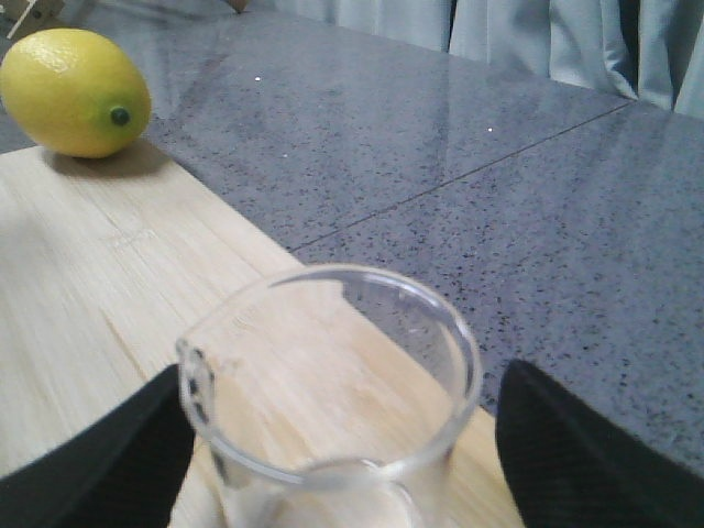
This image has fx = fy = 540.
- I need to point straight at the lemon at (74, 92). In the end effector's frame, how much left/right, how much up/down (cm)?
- Move the gripper 13.0 centimeters left and 5.1 centimeters up.
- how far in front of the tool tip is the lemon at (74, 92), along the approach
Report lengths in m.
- 0.168 meters from the fingertips.
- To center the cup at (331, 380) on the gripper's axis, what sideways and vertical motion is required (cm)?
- The sideways and vertical offset from the gripper's axis to the cup at (331, 380) is 0.7 centimeters left and 2.3 centimeters down.
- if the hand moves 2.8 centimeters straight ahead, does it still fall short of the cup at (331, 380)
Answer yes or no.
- Yes.
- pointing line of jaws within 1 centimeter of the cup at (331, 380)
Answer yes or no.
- No.
